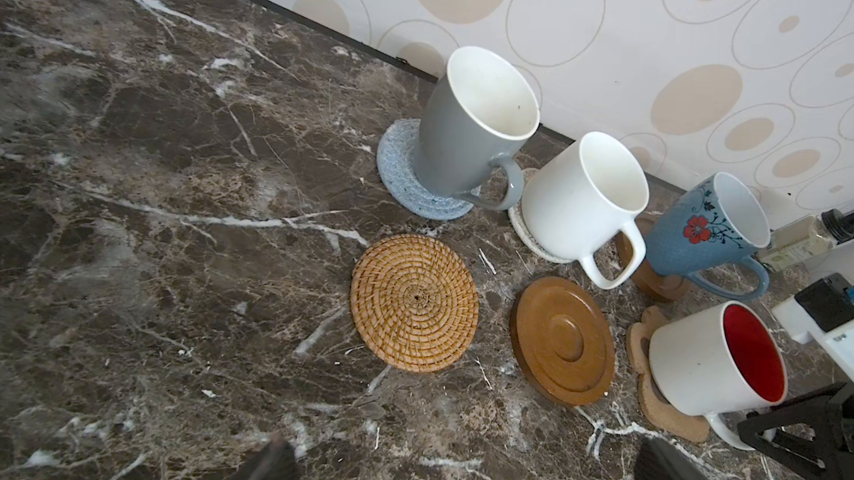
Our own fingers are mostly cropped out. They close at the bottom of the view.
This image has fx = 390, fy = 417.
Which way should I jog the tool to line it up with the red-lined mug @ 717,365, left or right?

Right

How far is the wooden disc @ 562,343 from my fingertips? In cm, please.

27.6cm

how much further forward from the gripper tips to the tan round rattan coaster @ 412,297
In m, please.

0.195m

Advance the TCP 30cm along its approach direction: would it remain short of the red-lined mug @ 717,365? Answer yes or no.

No

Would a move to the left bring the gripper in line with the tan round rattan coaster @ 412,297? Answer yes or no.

Yes

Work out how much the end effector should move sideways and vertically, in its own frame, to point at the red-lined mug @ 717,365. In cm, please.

Right by 21.3cm / down by 14.4cm

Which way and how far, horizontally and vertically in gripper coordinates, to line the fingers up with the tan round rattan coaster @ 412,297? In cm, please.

Left by 4.0cm / down by 8.5cm

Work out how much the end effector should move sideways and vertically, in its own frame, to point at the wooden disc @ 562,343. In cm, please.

Right by 9.0cm / down by 14.6cm

